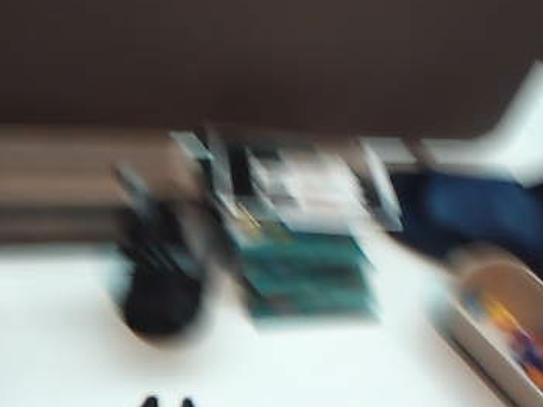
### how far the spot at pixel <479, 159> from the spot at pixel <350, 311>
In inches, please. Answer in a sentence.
I get 13.3 inches.

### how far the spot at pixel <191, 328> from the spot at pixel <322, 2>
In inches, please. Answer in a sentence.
I get 12.9 inches.

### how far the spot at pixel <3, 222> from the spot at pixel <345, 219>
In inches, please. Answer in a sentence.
I get 13.1 inches.

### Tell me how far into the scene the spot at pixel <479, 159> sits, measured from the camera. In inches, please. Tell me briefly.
About 36.8 inches.

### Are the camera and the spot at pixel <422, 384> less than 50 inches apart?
Yes.

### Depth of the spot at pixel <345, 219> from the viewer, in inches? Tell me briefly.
27.5 inches.

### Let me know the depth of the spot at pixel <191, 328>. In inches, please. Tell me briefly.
Close to 25.3 inches.

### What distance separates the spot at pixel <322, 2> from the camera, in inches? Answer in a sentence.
It's 26.2 inches away.

